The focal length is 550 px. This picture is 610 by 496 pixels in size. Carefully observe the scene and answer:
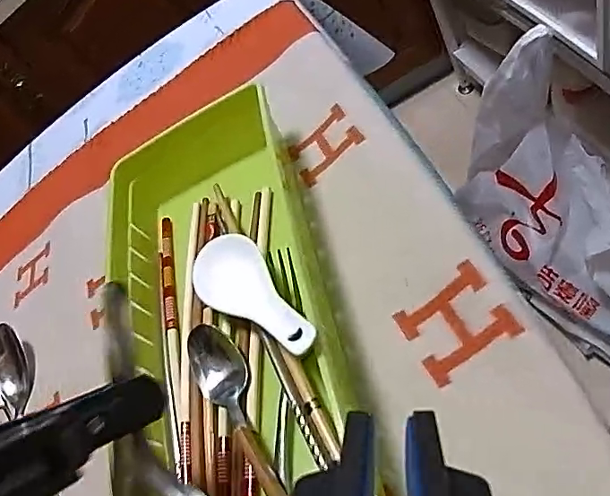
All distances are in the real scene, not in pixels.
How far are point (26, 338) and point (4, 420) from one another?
67mm

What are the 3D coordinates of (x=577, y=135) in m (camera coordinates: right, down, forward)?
(0.412, -0.179, 0.763)

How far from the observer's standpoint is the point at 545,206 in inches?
29.59

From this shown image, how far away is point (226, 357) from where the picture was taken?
256 mm

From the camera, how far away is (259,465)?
225mm

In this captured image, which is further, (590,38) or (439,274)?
(590,38)

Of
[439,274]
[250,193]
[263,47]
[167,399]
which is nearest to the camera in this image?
[439,274]

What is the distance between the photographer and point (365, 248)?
0.892 feet

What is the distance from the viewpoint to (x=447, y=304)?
0.235m

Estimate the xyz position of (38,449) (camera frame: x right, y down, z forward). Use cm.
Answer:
(-6.4, 4.5, 11.2)

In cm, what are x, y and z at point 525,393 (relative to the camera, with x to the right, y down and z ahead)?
(8.5, 5.7, 19.9)

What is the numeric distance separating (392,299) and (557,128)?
1.972 feet

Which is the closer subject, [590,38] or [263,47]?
[263,47]

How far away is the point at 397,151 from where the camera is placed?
0.294 m

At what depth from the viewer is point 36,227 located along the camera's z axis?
0.480 m

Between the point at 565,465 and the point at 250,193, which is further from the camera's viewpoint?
the point at 250,193

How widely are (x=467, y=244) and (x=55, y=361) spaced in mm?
295

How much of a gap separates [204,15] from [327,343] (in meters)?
0.470

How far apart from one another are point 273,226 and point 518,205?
57.0 centimetres

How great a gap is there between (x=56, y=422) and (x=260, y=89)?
25.4 cm

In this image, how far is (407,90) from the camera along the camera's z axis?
4.043ft

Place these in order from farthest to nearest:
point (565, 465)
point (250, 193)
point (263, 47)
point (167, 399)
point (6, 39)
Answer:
point (6, 39), point (263, 47), point (250, 193), point (167, 399), point (565, 465)

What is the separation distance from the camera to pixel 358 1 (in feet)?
3.518
